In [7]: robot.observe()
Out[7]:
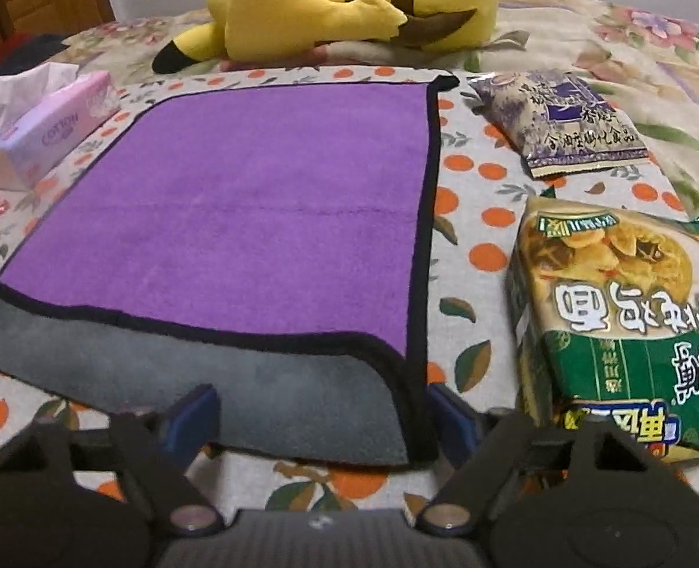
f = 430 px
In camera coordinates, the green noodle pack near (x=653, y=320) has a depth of 5.5in.
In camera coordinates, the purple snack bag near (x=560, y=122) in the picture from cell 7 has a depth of 10.6in.
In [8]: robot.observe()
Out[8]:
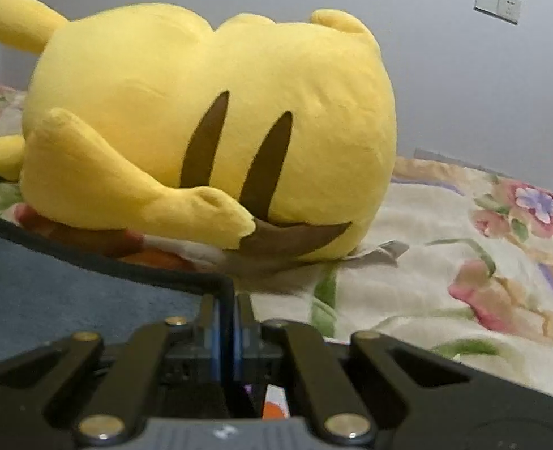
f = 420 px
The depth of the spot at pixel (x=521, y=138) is 52.2in.
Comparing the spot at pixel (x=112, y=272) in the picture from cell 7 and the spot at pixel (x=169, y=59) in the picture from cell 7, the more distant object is the spot at pixel (x=169, y=59) in the picture from cell 7.
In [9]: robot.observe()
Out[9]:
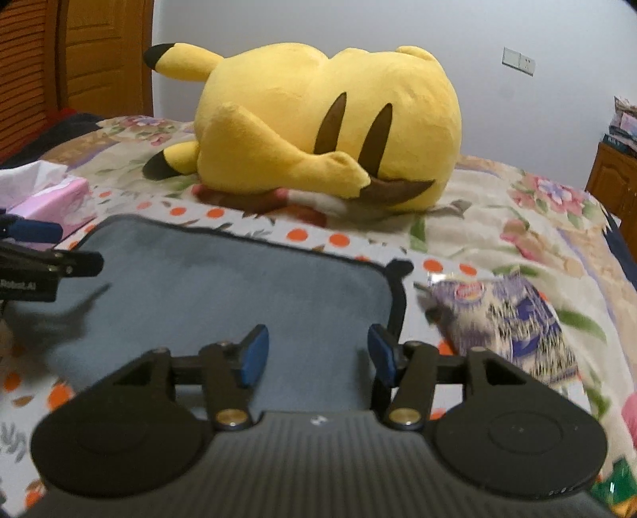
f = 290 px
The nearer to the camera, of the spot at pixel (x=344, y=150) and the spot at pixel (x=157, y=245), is the spot at pixel (x=157, y=245).
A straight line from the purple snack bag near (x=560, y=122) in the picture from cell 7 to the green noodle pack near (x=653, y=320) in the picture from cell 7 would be 7.3in long.
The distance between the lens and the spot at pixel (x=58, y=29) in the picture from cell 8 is 14.3in.
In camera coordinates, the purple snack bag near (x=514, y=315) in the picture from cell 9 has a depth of 7.2in.
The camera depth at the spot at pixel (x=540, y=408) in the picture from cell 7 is 5.8in.
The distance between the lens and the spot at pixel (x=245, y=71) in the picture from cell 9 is 12.8in.
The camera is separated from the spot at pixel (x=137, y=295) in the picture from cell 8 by 6.2in.
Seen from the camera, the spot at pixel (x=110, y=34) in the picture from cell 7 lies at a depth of 28.6in.
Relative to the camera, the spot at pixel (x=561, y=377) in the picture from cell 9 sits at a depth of 6.3in.
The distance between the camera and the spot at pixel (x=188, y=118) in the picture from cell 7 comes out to 14.4in.
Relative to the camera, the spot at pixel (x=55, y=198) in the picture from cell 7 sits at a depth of 12.3in.
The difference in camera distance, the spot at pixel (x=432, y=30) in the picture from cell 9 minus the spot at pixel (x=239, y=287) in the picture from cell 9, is 29.2in.
